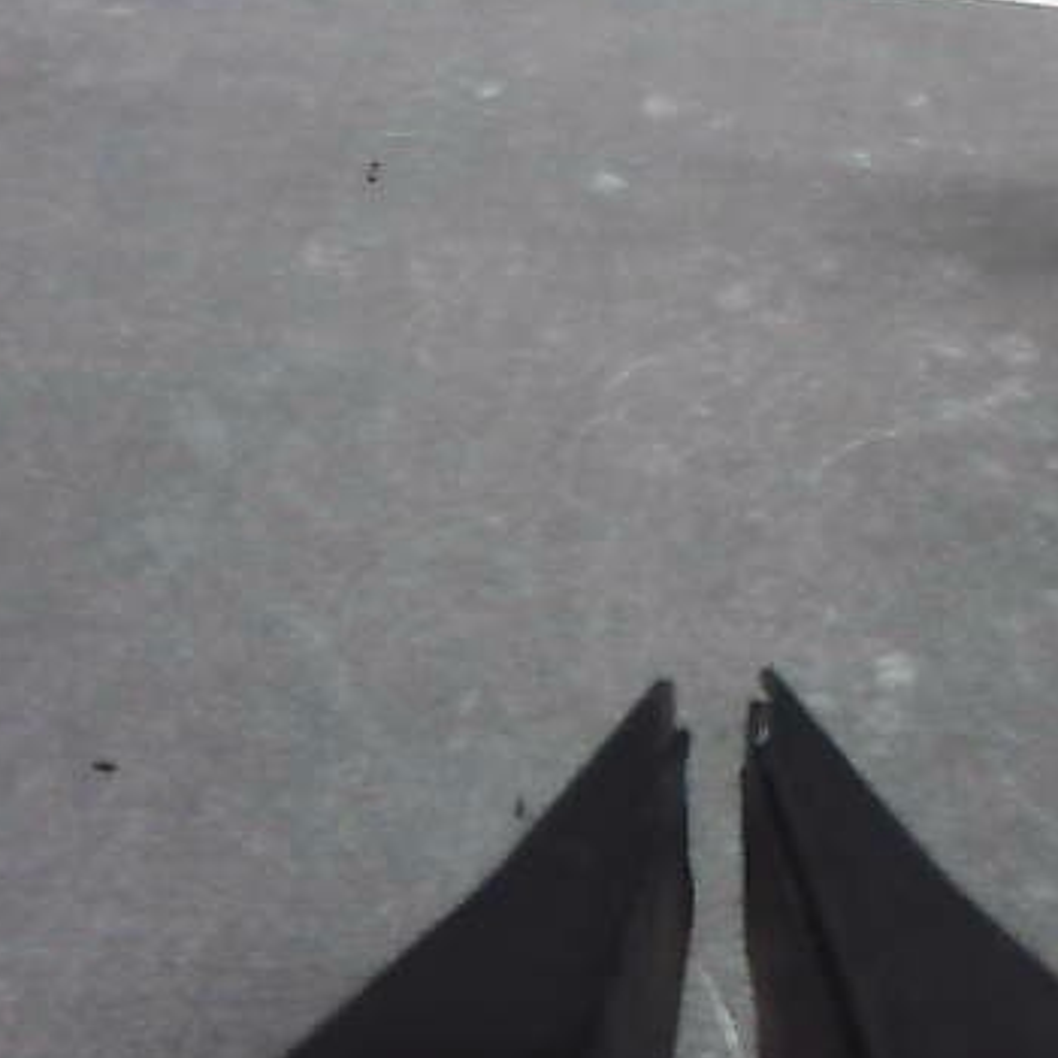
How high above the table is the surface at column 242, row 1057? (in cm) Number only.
0.0

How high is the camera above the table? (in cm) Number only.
20.3

